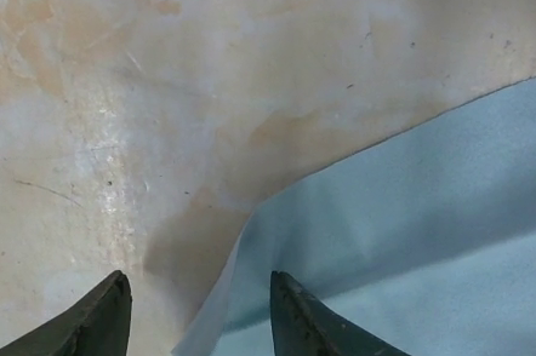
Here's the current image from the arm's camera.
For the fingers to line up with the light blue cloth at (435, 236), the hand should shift 68 millimetres to the right.
